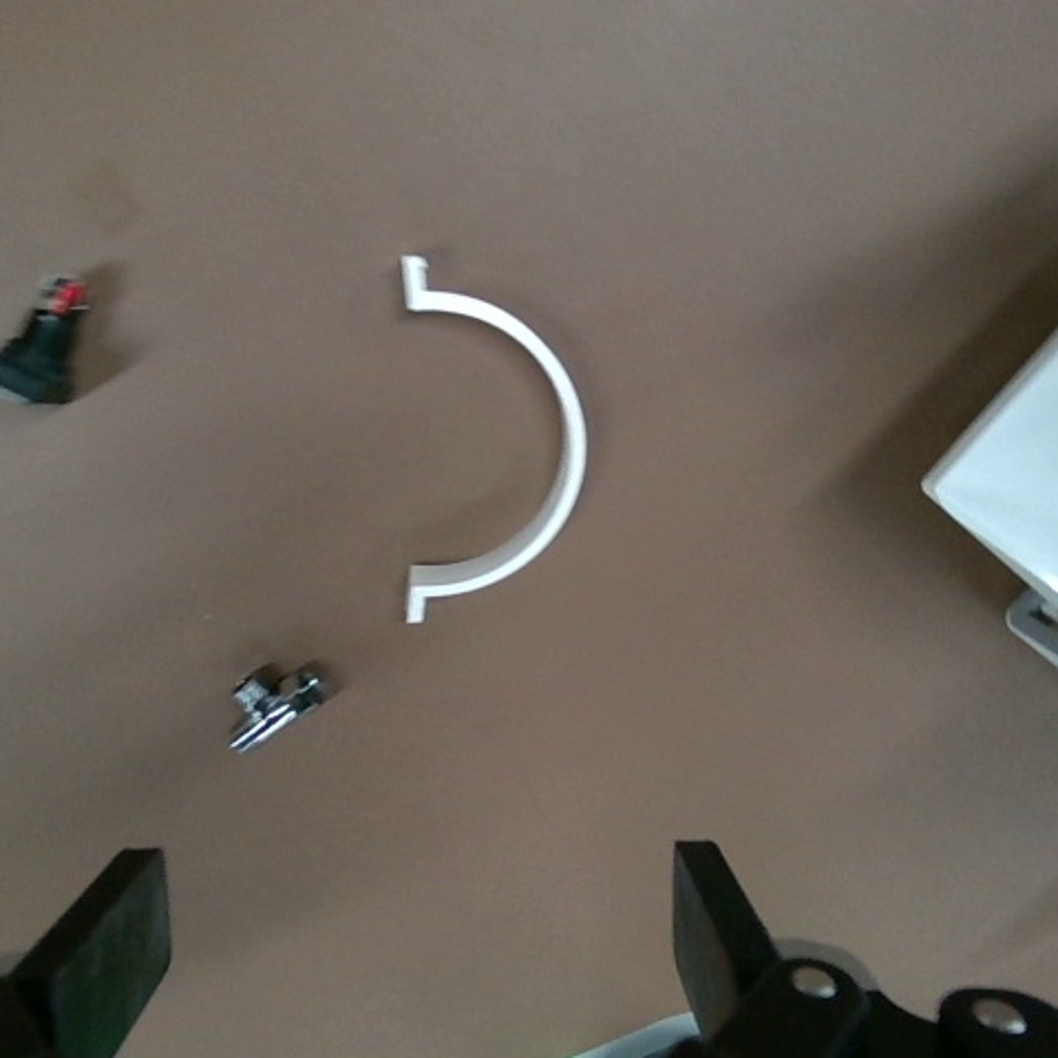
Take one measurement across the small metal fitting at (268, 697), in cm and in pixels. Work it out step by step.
Physical size ≈ 3.5 cm
Endpoints: (254, 675), (286, 725)
Size in pixels = √((286 − 254)² + (725 − 675)²) = 59 px
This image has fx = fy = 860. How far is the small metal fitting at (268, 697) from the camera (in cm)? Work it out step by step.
Depth = focal length × physical size / size in pixels = 860 × 3.5 / 59 = 51.0 cm
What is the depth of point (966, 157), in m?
0.430
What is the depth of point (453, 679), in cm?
51.1
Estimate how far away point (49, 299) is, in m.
0.399
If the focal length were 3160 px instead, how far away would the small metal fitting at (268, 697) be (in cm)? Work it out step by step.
Depth = focal length × physical size / size in pixels = 3160 × 3.5 / 59 = 187.5 cm
